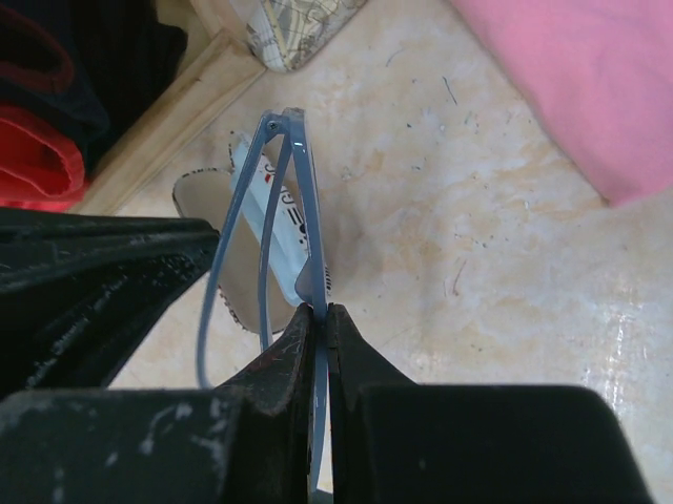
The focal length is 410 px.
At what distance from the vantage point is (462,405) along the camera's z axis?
0.033 meters

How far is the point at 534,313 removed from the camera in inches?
11.18

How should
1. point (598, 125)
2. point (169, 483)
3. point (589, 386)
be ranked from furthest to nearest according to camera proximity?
point (589, 386), point (598, 125), point (169, 483)

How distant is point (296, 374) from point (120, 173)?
14.98 inches

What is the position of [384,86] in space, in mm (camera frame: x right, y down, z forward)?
(38, -136, 329)

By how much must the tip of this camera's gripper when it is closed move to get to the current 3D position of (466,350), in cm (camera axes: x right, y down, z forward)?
(9.9, 4.9, 15.2)

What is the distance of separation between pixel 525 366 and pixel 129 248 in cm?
26.7

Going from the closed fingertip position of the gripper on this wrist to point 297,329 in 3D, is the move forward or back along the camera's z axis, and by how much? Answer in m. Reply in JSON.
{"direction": "back", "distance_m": 0.035}

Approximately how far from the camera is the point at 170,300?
0.454 feet

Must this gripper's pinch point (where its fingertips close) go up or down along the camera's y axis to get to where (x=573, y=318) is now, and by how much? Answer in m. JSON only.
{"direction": "down", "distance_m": 0.022}

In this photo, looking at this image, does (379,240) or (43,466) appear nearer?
(43,466)

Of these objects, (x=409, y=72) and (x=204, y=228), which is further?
(x=409, y=72)

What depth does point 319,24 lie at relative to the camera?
32.2cm

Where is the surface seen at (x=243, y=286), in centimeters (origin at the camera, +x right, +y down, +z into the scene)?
(-7.6, 2.5, 33.5)

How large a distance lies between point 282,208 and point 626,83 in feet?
0.770

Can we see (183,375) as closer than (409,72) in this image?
No

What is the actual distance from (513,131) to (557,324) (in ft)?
0.454

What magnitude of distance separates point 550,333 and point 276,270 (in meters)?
0.215

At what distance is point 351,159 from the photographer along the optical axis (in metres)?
0.339

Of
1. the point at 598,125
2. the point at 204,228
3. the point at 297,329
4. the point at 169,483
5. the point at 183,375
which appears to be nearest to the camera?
the point at 169,483

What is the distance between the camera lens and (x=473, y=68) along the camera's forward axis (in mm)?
303

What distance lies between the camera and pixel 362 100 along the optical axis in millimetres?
337

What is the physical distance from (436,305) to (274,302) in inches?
5.15

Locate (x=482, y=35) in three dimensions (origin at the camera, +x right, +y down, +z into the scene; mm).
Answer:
(101, -153, 283)

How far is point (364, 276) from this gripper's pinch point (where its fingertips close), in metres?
0.186

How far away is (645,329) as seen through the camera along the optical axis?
0.259 meters

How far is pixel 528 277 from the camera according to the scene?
28.6 cm
